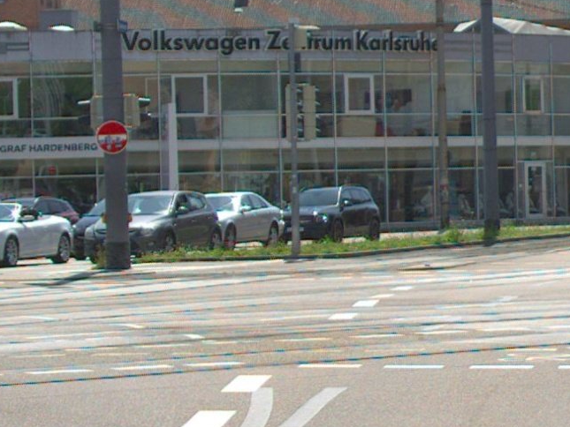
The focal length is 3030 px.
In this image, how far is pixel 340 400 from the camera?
2098 cm

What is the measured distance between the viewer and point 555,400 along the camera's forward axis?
68.6 ft

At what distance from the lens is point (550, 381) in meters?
22.5

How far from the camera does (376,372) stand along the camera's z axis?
921 inches

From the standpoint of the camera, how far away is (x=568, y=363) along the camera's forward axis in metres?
24.2

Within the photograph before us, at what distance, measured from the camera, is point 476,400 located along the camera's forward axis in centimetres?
2093

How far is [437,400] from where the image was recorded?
68.7 ft
